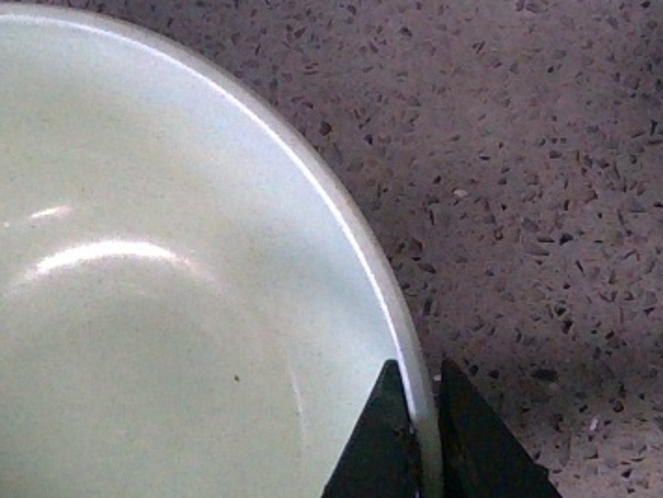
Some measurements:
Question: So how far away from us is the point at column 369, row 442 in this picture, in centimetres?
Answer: 8.3 centimetres

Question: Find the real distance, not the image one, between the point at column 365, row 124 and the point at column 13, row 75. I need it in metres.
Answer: 0.065 metres

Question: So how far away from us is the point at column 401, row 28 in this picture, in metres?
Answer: 0.144 metres

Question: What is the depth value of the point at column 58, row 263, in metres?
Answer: 0.142 metres

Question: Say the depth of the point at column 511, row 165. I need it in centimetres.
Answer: 13.7 centimetres

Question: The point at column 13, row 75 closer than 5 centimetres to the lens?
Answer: No

